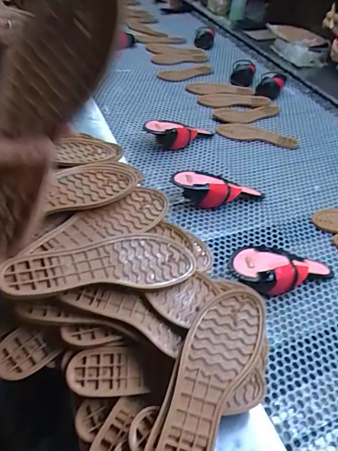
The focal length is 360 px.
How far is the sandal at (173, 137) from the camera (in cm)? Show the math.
Endpoints: (148, 121), (211, 136)
Real size ≈ 18.3 cm
Size in pixels = √((211 - 148)² + (136 - 121)²) = 65 px
Distance = focal length · real size / size in pixels = 360 · 18.3 / 65 = 101.4 cm
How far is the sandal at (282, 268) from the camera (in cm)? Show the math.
Endpoints: (231, 257), (332, 277)
Real size ≈ 19.5 cm
Size in pixels = √((332 - 231)² + (277 - 257)²) = 103 px
Distance = focal length · real size / size in pixels = 360 · 19.5 / 103 = 68.2 cm
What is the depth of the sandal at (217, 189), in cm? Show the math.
Endpoints: (171, 176), (261, 197)
Real size ≈ 21.7 cm
Size in pixels = √((261 - 171)² + (197 - 176)²) = 92 px
Distance = focal length · real size / size in pixels = 360 · 21.7 / 92 = 84.9 cm
